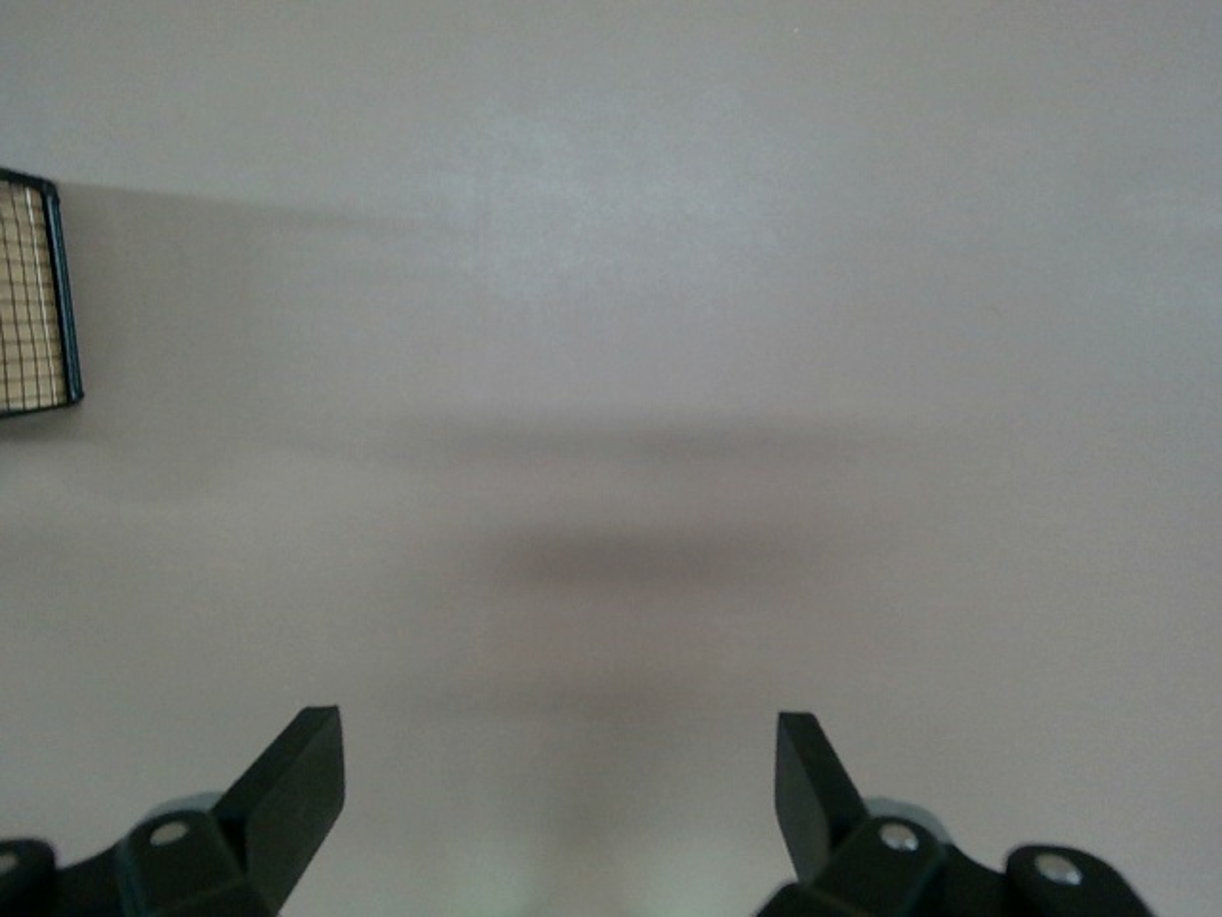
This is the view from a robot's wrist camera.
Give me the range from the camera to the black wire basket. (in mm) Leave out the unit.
516
